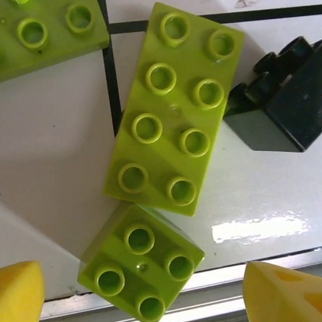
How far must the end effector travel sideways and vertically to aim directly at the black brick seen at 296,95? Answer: 4.6 centimeters to the right; 5.1 centimeters up
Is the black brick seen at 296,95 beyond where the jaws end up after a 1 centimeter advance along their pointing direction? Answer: yes
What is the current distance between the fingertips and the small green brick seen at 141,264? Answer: 0.4 centimeters
